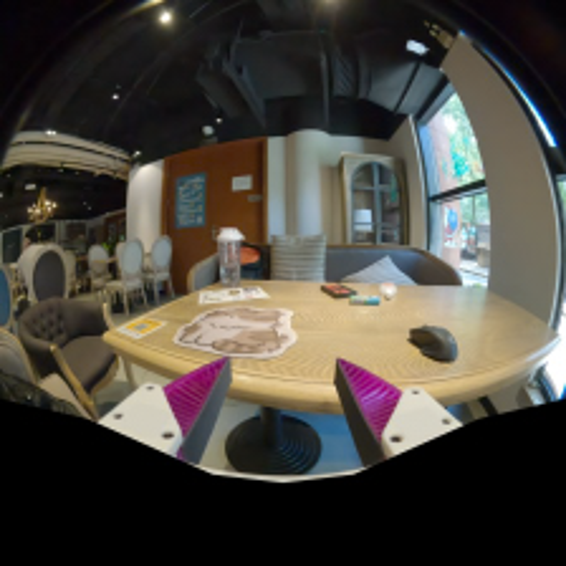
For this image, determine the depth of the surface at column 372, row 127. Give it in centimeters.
243.5
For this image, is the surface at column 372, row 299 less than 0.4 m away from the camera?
No
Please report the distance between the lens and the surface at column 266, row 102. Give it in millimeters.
2105
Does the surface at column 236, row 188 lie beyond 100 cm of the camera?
Yes
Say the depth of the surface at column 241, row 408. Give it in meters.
1.148
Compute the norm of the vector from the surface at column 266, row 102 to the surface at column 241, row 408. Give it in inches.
125.6
